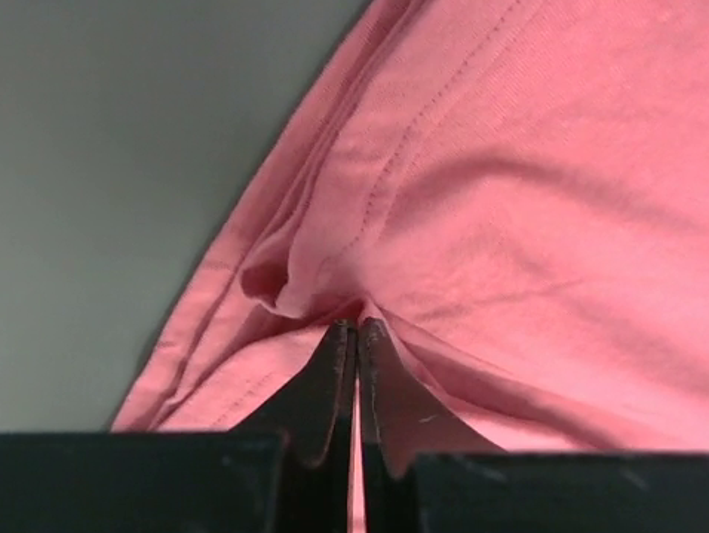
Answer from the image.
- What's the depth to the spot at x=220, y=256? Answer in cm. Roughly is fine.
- ~15 cm
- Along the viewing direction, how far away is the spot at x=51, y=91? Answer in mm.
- ~122 mm
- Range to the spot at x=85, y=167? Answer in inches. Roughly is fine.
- ~5 in
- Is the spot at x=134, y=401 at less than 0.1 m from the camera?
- No
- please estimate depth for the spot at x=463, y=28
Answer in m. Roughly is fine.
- ~0.12 m
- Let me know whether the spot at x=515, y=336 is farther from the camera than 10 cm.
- Yes
